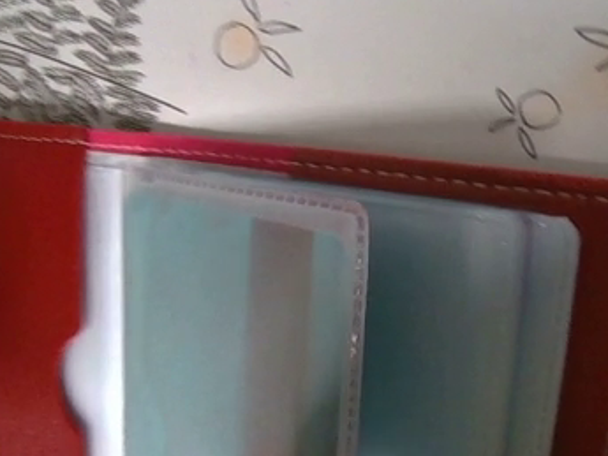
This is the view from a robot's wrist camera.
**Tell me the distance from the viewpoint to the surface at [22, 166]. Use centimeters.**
14.0

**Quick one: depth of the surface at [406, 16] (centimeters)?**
10.8

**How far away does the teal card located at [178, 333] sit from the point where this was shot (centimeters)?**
12.1

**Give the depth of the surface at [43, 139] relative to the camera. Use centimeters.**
13.8

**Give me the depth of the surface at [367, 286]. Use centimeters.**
10.6

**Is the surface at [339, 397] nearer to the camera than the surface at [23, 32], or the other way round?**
surface at [339, 397]

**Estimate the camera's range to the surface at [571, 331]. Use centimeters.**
10.0

